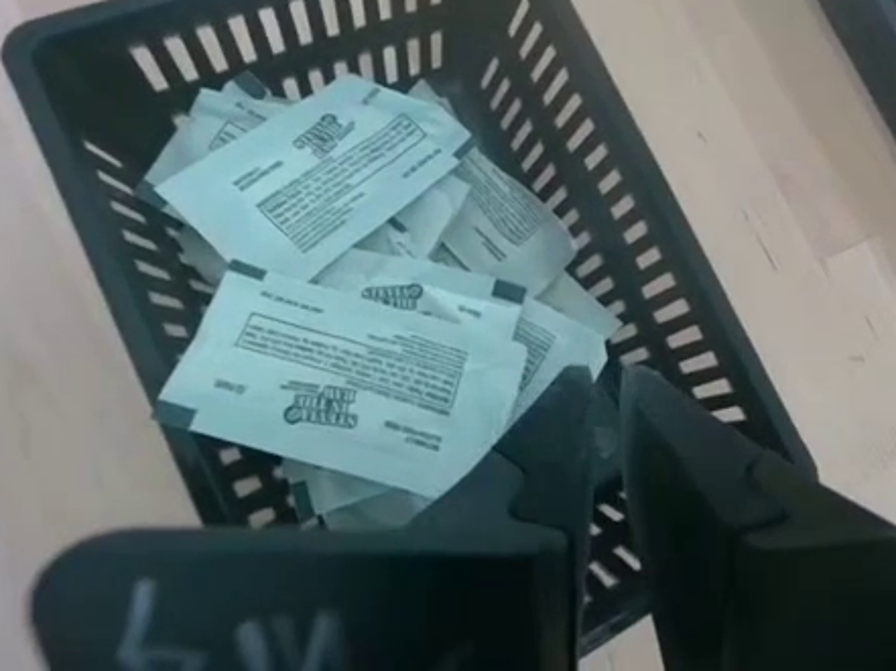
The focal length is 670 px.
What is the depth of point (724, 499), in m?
0.07
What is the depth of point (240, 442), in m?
0.12
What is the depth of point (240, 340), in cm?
13.0
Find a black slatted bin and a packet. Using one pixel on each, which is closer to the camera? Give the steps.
Black slatted bin: pixel (397, 11), depth ≈ 16.5 cm
Packet: pixel (356, 387), depth ≈ 13.4 cm
Compare the depths: 13.4 < 16.5
Closer: packet
